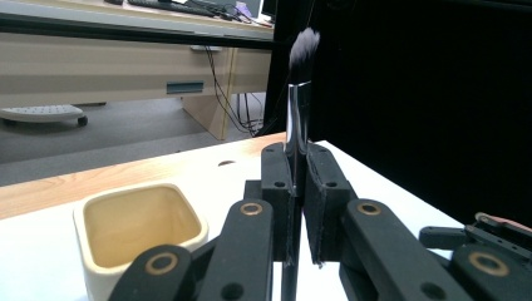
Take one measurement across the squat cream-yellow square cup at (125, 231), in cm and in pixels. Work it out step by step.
Real span ≈ 8.4 cm
Endpoints: (81, 257), (185, 198)
Span in the image = √((185 − 81)² + (257 − 198)²) = 120 px
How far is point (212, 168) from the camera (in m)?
0.47
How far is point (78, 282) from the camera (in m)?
0.26
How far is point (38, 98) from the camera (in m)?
1.12
